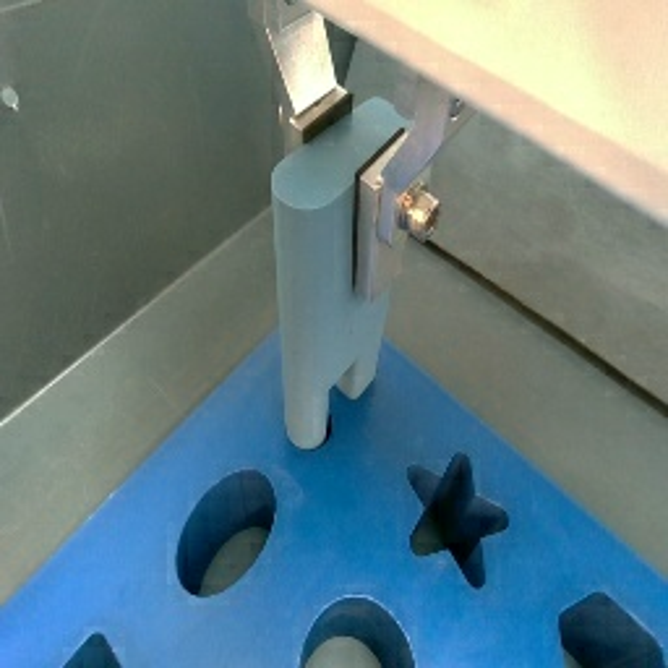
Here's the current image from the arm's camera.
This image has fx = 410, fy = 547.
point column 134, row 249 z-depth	282 mm
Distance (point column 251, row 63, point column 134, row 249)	137 mm
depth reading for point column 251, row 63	309 mm
